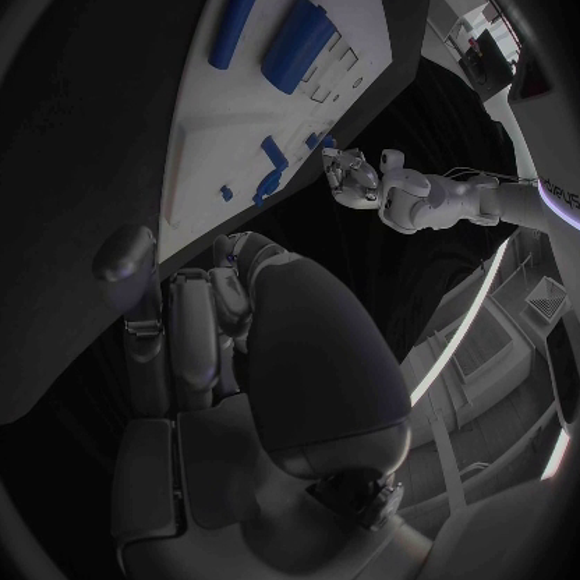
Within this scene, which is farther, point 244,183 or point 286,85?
point 244,183

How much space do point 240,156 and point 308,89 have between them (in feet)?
0.317

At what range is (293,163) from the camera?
0.377m

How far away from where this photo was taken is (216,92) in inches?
3.99

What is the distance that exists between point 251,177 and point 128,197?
190mm

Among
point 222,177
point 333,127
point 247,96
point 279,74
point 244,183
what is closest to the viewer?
point 279,74

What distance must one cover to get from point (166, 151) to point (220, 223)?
24.1 centimetres

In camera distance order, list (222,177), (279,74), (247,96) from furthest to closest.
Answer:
(222,177), (247,96), (279,74)

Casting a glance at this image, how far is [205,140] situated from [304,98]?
149 mm

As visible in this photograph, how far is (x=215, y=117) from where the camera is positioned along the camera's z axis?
0.121 m

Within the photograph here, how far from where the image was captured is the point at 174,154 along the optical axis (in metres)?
0.112

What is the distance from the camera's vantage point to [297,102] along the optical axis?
18.9 cm

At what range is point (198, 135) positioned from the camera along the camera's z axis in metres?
0.110

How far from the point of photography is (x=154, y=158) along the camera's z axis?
0.107 metres

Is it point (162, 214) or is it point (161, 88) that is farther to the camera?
point (162, 214)

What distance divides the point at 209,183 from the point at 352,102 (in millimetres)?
318

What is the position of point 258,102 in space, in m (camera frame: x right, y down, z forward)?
(-0.027, -0.145, 0.145)

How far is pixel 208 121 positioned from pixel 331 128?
1.130 ft

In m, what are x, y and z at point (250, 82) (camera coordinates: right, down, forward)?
(-0.030, -0.137, 0.116)

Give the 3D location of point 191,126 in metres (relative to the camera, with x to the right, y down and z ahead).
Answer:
(-0.070, -0.095, 0.104)

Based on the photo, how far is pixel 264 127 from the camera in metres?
0.170

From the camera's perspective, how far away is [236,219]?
1.346ft

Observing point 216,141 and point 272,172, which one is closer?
point 216,141
